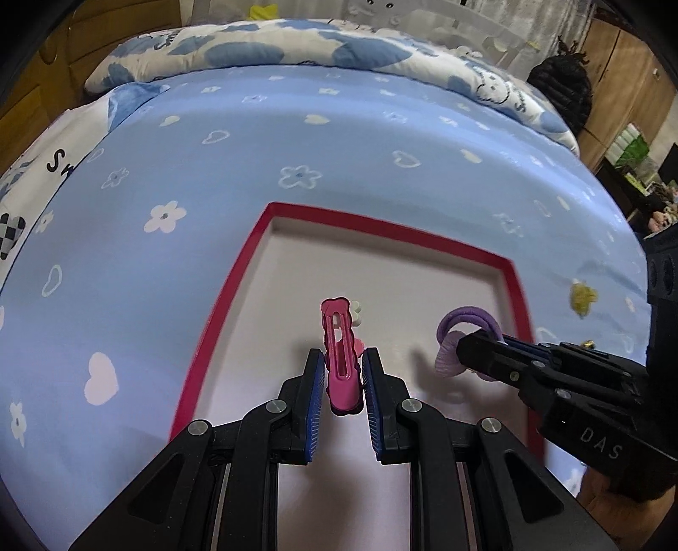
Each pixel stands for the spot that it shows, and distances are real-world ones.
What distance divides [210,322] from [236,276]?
3.7cm

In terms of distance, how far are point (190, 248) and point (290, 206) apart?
0.09m

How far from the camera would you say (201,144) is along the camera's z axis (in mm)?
257

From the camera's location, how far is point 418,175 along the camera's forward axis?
278 millimetres

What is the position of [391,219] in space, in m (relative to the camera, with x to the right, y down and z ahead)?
(0.045, -0.065, 0.230)

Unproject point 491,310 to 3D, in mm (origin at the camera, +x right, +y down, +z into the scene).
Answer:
(126, 17, 196)

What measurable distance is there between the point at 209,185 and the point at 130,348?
0.17 meters

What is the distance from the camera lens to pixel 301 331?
0.534 ft

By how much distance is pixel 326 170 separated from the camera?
0.25m

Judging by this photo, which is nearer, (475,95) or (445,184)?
(445,184)

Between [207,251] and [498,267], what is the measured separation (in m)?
0.24

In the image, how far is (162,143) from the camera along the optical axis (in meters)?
0.26

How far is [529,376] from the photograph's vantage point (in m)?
0.09

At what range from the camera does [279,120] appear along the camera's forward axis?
12.01 inches

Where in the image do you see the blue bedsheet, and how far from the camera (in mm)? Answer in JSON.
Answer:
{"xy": [211, 178], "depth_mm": 226}

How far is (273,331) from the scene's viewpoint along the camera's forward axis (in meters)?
0.16

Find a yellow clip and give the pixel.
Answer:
(584, 296)

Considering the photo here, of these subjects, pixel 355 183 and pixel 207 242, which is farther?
pixel 355 183

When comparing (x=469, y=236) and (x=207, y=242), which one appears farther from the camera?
(x=469, y=236)

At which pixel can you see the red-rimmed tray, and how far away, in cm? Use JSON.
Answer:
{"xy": [381, 227], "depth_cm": 19.6}
